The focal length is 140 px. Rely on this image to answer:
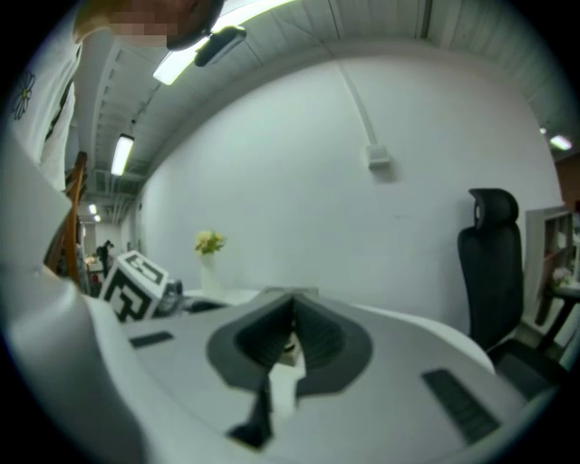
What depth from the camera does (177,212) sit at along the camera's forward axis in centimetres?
110.6

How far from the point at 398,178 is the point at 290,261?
0.602 meters

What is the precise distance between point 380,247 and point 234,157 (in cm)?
97.3

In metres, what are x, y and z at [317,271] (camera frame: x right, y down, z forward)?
(0.110, 0.188, 0.590)

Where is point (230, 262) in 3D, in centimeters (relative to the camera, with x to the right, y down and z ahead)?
(-38.7, 20.4, 79.2)

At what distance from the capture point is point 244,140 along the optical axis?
0.775 m

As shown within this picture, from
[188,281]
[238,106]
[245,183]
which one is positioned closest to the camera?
[245,183]

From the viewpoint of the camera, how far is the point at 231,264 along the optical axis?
2.591 ft

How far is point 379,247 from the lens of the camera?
49.5cm

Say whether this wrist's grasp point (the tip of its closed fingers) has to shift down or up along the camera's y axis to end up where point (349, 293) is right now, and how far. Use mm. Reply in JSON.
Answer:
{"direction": "down", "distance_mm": 222}

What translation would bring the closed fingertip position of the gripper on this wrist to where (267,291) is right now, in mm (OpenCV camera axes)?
(-103, 217, 454)

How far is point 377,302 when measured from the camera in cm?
48.6

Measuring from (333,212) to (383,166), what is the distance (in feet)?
0.981

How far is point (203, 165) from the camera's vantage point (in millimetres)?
944

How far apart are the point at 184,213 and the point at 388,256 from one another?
1494 mm

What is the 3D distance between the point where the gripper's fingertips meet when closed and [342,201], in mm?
525

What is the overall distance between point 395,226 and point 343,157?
371 millimetres

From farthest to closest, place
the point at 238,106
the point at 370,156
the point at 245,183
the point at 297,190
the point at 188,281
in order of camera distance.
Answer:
the point at 188,281 → the point at 238,106 → the point at 245,183 → the point at 297,190 → the point at 370,156

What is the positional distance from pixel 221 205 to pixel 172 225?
2.786ft

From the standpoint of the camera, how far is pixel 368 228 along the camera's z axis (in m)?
0.512

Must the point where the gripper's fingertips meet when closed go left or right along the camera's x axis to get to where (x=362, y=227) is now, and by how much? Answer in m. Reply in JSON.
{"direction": "right", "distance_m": 0.293}

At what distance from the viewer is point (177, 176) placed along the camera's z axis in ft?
3.775

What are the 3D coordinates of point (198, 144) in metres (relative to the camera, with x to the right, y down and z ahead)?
(-0.881, -0.798, 1.006)

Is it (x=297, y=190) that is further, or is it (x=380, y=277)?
(x=297, y=190)

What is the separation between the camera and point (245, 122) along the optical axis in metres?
0.782

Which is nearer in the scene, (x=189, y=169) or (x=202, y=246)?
(x=202, y=246)

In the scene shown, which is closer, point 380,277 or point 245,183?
point 380,277
